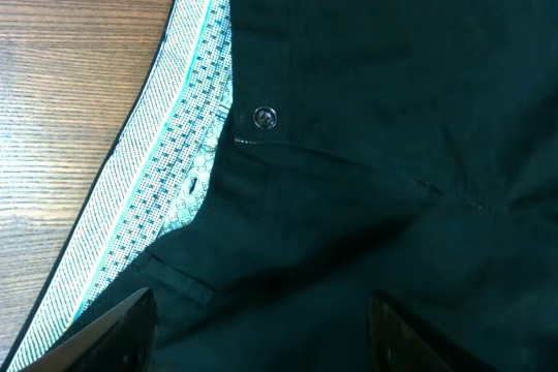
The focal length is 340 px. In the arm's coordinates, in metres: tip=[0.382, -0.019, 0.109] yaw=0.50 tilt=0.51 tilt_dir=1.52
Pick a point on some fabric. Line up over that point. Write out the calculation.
Fabric: at (410, 190)
Spot straight below the gripper: (211, 236)
Gap right in the picture ≈ 0.141 m
Gap up in the picture ≈ 0.029 m
Picture right, in the arm's axes = (cos(yaw), sin(yaw)) = (cos(0.50), sin(0.50)) = (0.878, 0.479)
Picture up, in the arm's axes = (-sin(yaw), cos(yaw)) = (-0.479, 0.878)
Move = gap right × picture right + gap up × picture up = 0.141 × (0.878, 0.479) + 0.029 × (-0.479, 0.878) = (0.110, 0.093) m
Goal = tip + move = (0.382, -0.019) + (0.110, 0.093) = (0.492, 0.074) m
Distance to move = √(0.110² + 0.093²) = 0.144 m
Lined up before moving (within 0.02 m)? 0.144 ≥ 0.02, so no
